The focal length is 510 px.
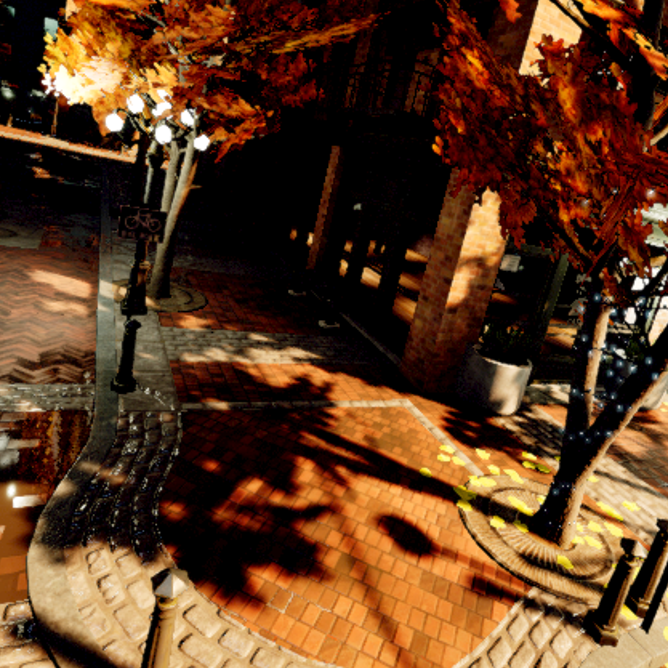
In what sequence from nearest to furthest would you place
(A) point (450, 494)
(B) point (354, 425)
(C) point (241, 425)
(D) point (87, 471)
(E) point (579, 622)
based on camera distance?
(E) point (579, 622)
(D) point (87, 471)
(A) point (450, 494)
(C) point (241, 425)
(B) point (354, 425)

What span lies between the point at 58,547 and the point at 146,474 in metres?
1.00

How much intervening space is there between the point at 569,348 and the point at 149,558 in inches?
435

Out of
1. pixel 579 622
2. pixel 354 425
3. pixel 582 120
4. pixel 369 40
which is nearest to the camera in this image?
pixel 582 120

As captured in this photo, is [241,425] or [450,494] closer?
[450,494]

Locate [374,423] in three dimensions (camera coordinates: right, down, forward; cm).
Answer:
(56, 115, 698)

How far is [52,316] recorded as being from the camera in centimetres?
837

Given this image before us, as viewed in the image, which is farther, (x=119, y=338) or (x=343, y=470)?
(x=119, y=338)

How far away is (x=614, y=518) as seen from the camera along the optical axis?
6.03m

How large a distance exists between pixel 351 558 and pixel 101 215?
1388 centimetres

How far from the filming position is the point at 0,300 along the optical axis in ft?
28.0

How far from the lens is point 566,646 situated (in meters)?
4.21

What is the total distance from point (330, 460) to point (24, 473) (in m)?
2.90

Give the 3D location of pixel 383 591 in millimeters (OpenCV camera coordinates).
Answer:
(436, 2103, 4517)

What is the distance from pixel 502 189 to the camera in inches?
169

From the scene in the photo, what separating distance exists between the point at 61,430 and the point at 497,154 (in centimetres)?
514

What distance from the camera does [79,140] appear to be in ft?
126

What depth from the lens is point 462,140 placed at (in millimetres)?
4068

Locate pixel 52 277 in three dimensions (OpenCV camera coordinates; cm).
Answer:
(-524, -112, 999)

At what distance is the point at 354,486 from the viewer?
5.59m

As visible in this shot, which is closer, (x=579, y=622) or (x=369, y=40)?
(x=579, y=622)

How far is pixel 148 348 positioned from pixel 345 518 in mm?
4045

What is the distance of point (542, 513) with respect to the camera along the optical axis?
5482 millimetres
